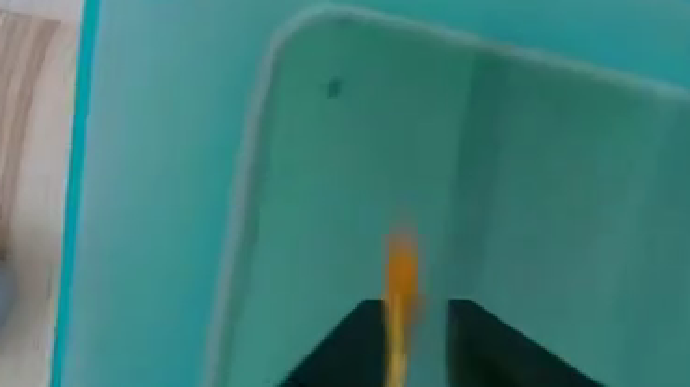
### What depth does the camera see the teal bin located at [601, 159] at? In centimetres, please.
It's roughly 13.9 cm from the lens.

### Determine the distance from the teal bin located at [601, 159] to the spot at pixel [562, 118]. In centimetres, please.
Straight line: 1.4 cm.

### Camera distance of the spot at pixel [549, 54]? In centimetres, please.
13.6 cm, roughly.

